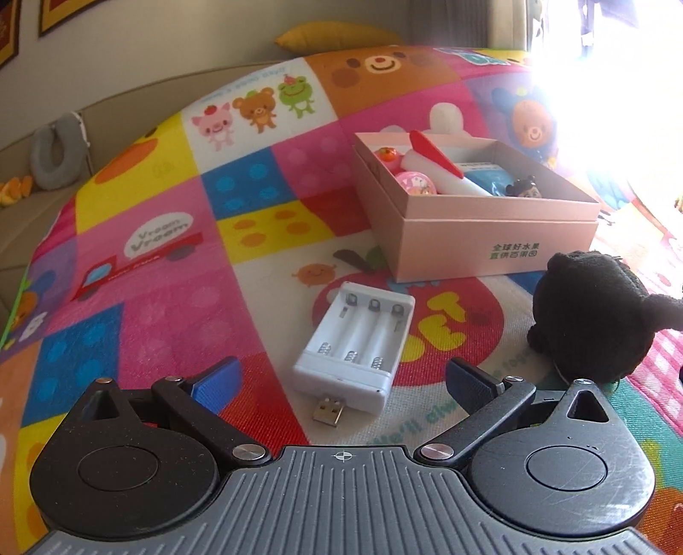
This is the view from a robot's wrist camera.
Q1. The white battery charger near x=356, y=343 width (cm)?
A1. 4.9 cm.

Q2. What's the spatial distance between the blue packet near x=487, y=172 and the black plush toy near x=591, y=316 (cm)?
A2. 22.6 cm.

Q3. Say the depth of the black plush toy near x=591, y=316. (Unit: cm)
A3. 13.4 cm.

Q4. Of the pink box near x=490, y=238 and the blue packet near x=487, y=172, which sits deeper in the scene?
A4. The blue packet.

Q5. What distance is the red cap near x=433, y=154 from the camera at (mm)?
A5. 286 mm.

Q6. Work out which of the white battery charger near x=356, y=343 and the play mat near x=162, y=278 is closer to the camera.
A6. The white battery charger.

